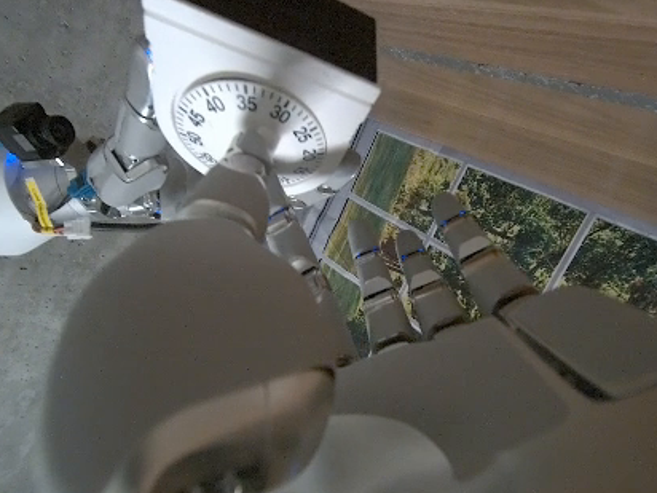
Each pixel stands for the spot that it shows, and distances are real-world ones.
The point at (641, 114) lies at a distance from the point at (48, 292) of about 98 centimeters.
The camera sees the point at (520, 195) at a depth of 52 centimeters.
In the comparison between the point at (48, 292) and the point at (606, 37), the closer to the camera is the point at (606, 37).
